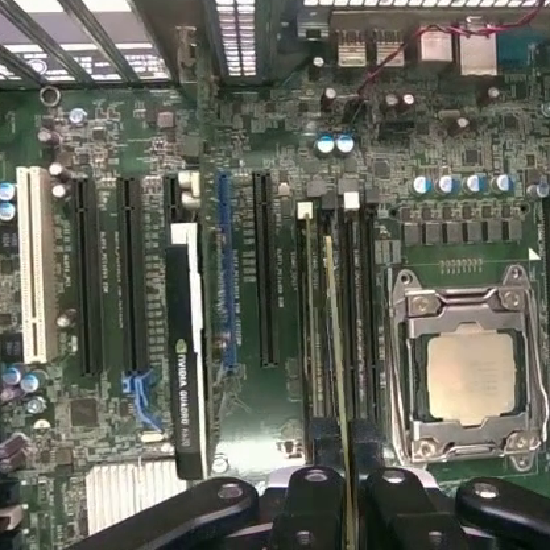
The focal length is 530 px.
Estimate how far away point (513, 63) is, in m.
0.259
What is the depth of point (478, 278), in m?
0.257
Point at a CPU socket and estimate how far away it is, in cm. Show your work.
Location: (467, 372)
Endpoints: (464, 288), (470, 457)
Apparent size = sqrt((470 - 464)**2 + (457 - 288)**2) = 169 px
Actual size ~ 8.2 cm
Depth = focal length * actual size / apparent size = 530 * 8.2 / 169 = 25.7 cm
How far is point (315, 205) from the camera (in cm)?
25.0
